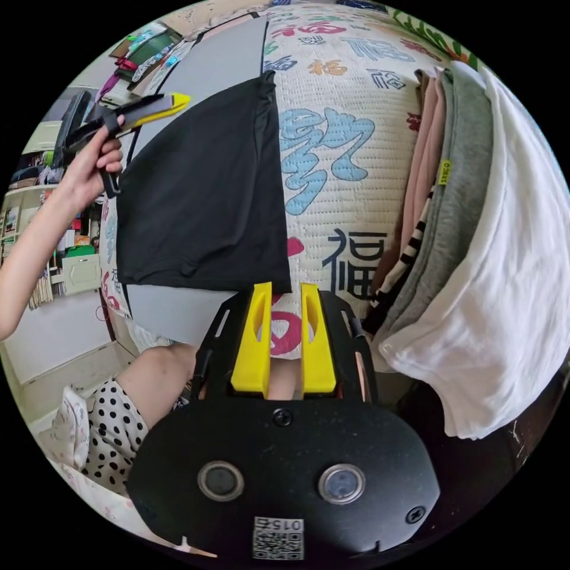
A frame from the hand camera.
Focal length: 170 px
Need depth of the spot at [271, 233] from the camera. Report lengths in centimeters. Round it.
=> Approximately 23 centimeters.
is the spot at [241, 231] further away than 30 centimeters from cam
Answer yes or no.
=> No.
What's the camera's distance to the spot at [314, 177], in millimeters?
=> About 201 millimeters.
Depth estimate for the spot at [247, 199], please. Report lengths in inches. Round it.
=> Maybe 9 inches.
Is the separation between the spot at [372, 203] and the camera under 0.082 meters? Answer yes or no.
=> No.
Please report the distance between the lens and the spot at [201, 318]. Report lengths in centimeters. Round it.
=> Estimated at 29 centimeters.
